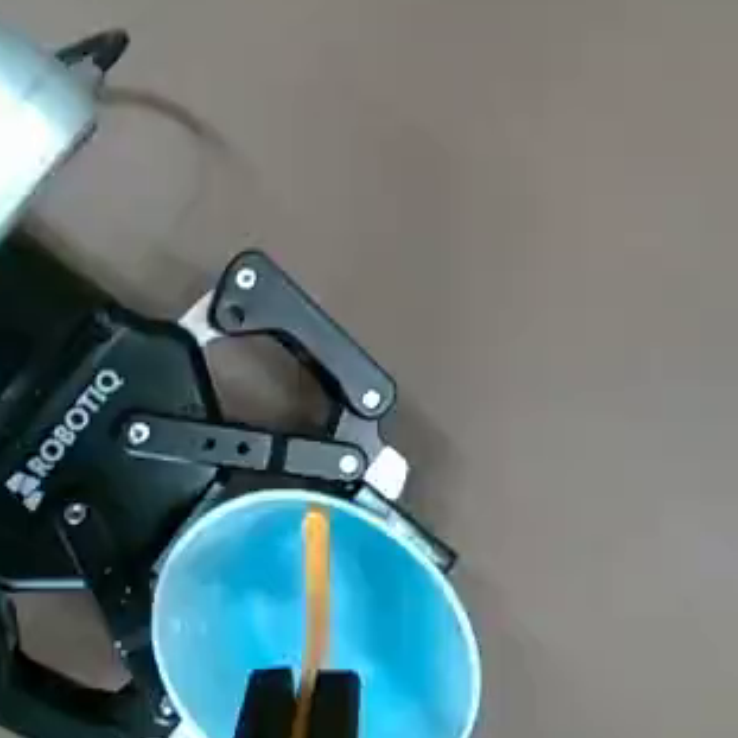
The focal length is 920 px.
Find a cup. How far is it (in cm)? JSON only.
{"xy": [228, 603], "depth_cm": 25.4}
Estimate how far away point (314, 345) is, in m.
0.248
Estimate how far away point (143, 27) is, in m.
0.317
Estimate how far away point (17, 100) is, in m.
0.150
